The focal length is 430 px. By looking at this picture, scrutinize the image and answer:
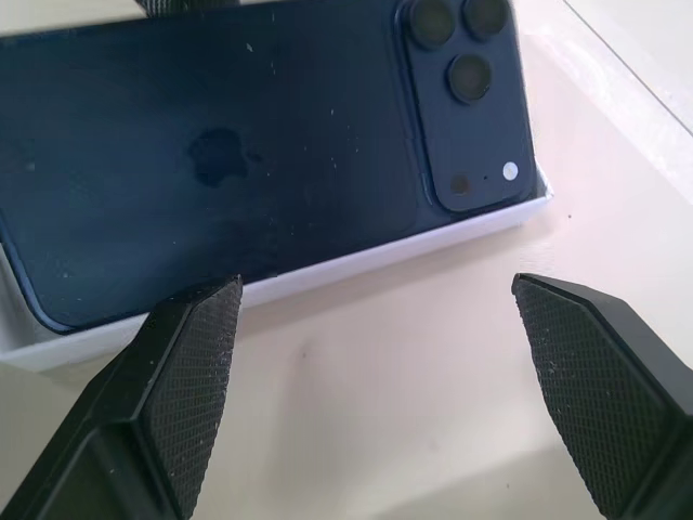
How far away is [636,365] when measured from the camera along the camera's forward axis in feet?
0.20

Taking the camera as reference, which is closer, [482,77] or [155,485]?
[155,485]

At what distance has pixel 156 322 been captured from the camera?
2.80 inches

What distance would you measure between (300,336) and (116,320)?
5.0 cm

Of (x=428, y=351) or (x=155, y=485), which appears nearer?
(x=155, y=485)

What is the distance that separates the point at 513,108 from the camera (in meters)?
0.14

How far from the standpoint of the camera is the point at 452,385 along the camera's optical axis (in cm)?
13.0

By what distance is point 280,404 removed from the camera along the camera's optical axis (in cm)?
12.2

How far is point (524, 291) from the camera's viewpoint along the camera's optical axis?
9.8 centimetres

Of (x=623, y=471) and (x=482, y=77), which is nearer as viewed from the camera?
(x=623, y=471)

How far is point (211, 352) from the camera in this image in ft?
0.26

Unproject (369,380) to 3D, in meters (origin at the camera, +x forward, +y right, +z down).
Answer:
(0.128, 0.009, 0.036)

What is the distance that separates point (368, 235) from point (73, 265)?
0.248 feet

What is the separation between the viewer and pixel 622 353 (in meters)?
0.07

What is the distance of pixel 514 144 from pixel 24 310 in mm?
146

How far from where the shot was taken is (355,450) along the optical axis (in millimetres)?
121

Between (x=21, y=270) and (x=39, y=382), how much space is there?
3.4 cm

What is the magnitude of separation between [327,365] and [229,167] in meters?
0.06

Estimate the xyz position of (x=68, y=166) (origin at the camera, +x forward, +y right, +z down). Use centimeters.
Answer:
(10.1, -6.5, -2.2)

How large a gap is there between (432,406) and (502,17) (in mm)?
121

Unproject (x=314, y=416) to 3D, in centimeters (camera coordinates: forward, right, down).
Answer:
(12.2, -0.8, 4.5)
